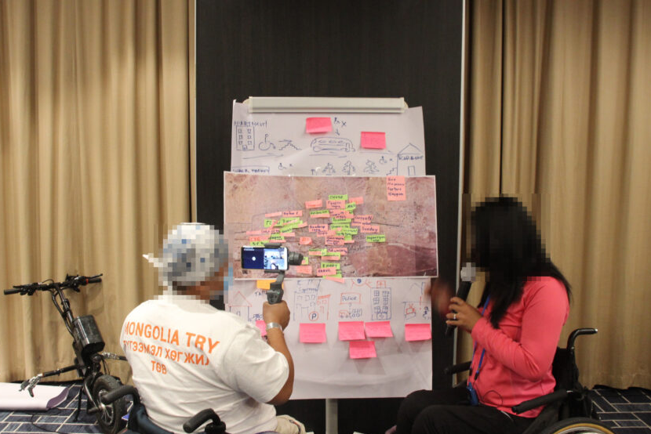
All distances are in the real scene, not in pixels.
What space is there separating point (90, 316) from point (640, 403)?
3.28m

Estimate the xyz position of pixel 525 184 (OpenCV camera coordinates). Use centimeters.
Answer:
(125, -20, 274)

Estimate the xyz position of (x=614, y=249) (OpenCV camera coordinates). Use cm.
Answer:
(181, 20, 274)

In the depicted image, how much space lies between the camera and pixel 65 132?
280cm

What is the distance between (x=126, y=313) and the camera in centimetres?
280

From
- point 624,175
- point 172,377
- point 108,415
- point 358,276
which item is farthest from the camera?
point 624,175

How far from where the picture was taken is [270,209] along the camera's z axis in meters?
1.86

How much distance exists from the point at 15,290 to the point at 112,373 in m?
0.77

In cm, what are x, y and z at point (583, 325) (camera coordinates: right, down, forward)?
(164, 69, 278)

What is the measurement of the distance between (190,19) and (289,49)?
1121 mm

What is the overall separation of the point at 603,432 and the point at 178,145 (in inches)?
99.4

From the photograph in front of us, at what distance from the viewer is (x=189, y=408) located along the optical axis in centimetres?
112

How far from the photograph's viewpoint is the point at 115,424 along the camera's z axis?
2241mm

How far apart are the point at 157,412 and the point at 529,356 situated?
109cm

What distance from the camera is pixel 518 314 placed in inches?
56.8

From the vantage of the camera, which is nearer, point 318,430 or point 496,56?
point 318,430

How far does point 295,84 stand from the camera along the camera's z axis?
201 centimetres

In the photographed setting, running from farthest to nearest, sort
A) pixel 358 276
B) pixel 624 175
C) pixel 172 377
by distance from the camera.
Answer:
pixel 624 175 > pixel 358 276 > pixel 172 377

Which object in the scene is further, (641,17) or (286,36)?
(641,17)

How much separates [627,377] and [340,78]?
8.38 ft

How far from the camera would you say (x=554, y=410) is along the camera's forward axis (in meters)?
1.37

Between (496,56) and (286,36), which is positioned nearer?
(286,36)

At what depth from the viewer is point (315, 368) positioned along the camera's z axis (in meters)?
1.91
